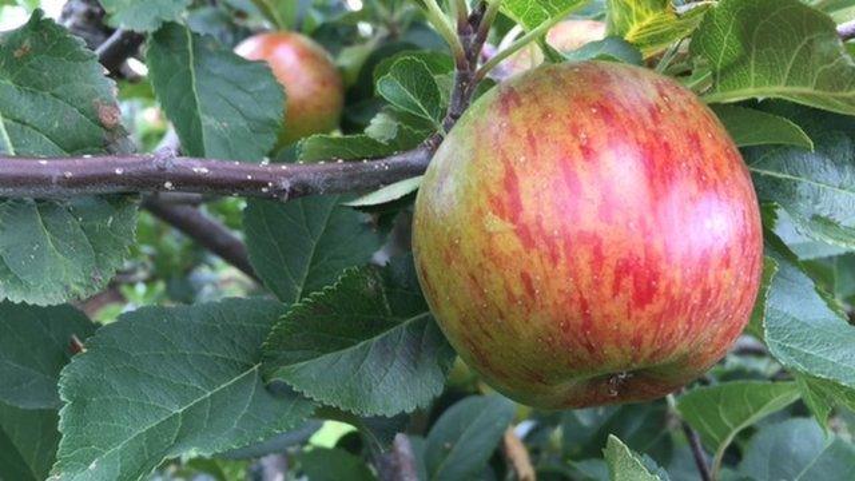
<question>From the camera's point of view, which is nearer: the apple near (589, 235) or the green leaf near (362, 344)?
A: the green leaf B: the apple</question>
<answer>B</answer>
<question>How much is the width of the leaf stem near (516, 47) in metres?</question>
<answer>0.002 m.</answer>
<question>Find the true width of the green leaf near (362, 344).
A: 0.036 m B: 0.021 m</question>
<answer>A</answer>
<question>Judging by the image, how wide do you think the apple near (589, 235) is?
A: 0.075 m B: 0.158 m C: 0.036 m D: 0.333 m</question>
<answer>A</answer>
